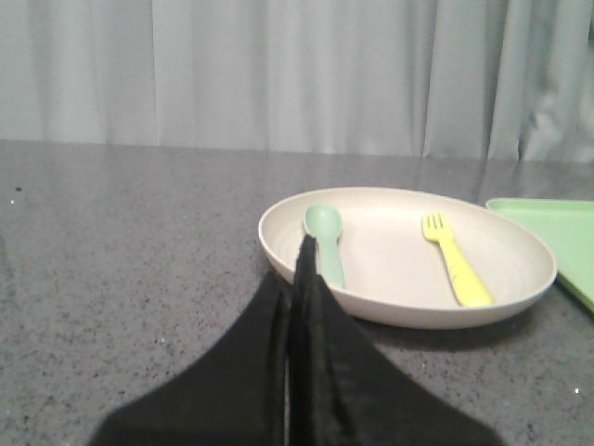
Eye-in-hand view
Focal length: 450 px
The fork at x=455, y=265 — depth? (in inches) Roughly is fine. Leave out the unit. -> 14
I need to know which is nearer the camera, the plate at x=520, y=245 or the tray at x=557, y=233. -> plate
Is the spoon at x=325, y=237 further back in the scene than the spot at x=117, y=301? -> yes
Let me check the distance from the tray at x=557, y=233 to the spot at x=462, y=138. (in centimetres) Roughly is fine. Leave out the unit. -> 33
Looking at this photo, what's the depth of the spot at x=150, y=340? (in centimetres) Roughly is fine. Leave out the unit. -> 27
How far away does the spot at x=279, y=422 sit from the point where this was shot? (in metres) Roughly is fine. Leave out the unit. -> 0.07
